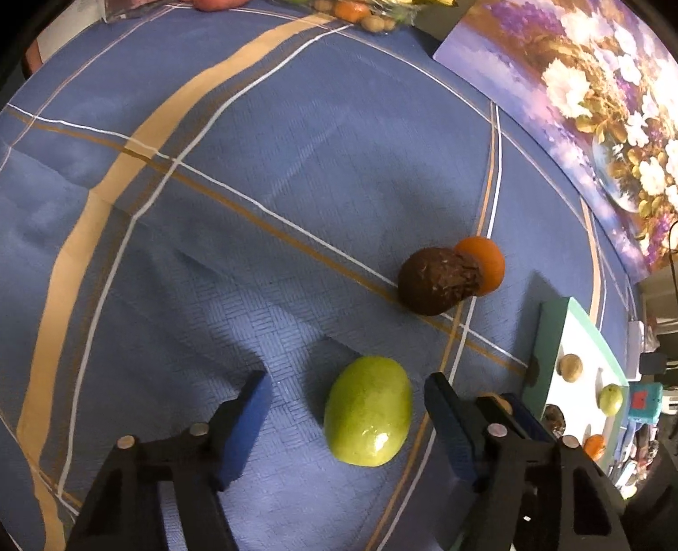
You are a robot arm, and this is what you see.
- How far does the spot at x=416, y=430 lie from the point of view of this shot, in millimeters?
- 130 mm
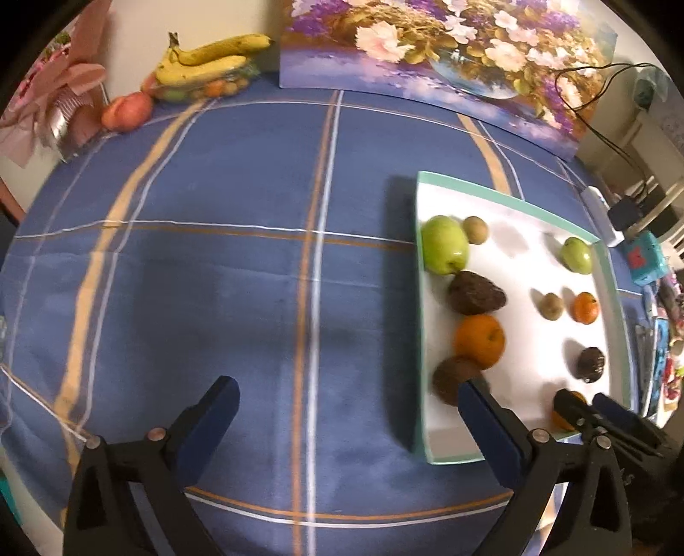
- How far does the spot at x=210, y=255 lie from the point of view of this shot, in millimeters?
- 189 mm
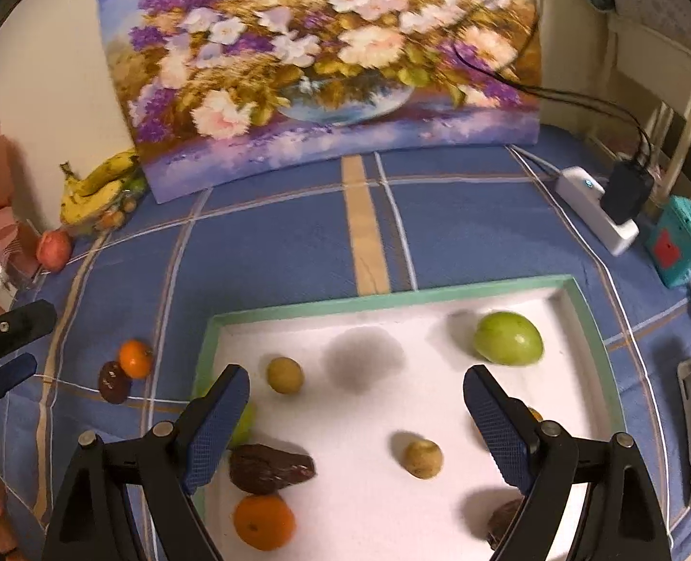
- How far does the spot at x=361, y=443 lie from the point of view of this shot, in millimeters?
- 170 mm
